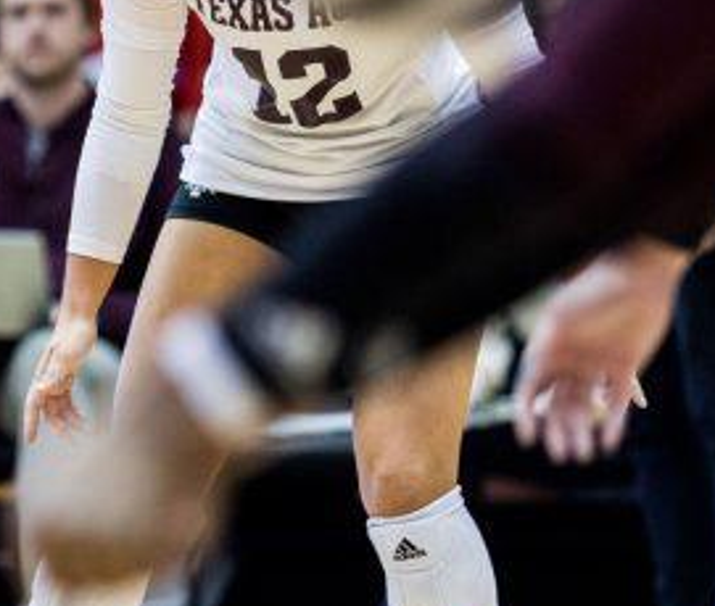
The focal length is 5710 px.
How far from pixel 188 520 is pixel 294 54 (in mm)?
4074

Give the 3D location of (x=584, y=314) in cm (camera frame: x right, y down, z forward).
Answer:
(18, 1, 462)

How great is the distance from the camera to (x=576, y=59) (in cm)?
391

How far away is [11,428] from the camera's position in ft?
46.2

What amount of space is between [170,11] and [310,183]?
1.19 ft

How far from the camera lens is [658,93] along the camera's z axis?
388 centimetres

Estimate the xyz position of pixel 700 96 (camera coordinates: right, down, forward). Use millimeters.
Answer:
(236, -142, 3930)

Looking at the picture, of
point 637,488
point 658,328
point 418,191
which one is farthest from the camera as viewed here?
point 637,488

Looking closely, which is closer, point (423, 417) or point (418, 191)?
point (418, 191)

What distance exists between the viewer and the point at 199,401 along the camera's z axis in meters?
3.92

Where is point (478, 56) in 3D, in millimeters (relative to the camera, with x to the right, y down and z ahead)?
(165, -336, 7778)

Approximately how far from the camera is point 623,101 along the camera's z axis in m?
3.88

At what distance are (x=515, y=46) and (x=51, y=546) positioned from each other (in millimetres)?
3922

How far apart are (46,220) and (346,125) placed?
231 inches

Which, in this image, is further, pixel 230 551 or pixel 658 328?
pixel 230 551

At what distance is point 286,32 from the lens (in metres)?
8.05

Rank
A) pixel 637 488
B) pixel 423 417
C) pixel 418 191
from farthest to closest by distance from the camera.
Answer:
1. pixel 637 488
2. pixel 423 417
3. pixel 418 191

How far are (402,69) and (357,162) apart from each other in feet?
0.52

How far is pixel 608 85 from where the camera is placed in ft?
12.7

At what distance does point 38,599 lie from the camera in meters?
8.21

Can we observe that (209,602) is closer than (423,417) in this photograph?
No

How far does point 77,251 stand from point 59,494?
4277 millimetres

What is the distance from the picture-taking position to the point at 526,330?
13903 mm
